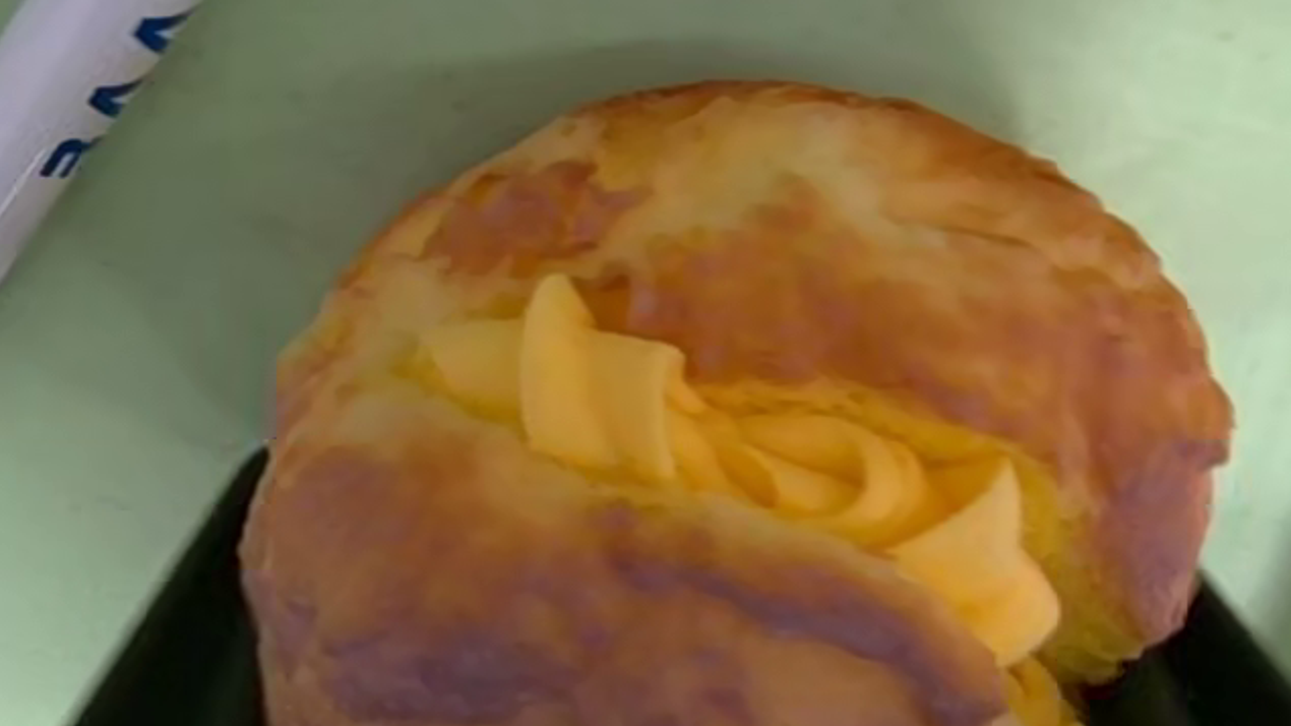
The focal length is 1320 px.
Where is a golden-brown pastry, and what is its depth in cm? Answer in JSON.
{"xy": [702, 643], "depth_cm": 7.5}
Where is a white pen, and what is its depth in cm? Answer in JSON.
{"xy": [27, 173], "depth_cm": 9.7}
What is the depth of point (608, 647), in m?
0.076
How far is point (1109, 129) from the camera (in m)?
0.103
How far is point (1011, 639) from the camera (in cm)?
8.2
